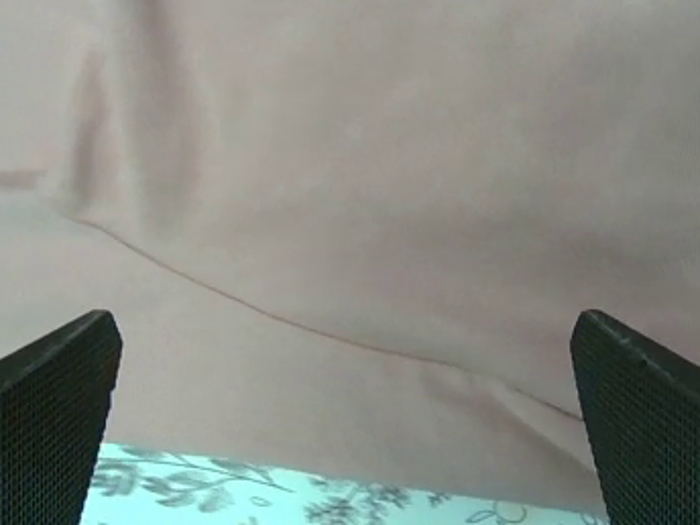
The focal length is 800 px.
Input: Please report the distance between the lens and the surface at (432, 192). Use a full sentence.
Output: The surface at (432, 192) lies at roughly 21.2 centimetres from the camera.
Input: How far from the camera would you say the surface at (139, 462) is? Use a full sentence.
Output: From the viewpoint of this photo, the surface at (139, 462) is 29.1 centimetres away.
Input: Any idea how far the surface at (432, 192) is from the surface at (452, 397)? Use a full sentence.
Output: Taking depth into account, the surface at (432, 192) and the surface at (452, 397) are 6.1 centimetres apart.
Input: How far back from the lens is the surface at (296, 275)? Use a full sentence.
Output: The surface at (296, 275) appears at a camera distance of 23.8 centimetres.
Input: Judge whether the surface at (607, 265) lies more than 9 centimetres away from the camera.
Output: Yes.
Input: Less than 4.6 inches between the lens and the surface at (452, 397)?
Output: No.
